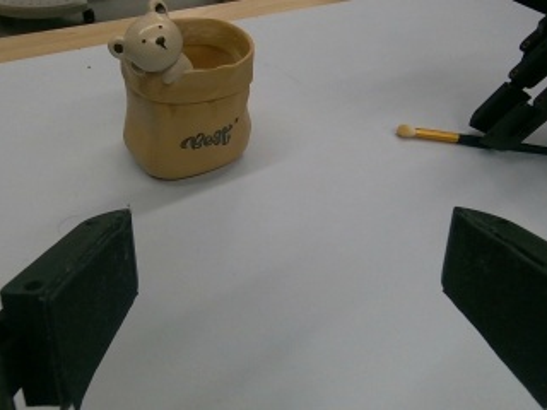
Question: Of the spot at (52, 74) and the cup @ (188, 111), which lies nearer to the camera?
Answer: cup @ (188, 111)

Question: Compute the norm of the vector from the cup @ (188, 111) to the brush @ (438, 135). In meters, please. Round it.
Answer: 0.20

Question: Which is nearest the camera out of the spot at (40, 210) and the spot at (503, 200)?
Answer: spot at (40, 210)

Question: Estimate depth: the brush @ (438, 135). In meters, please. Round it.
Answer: 0.31

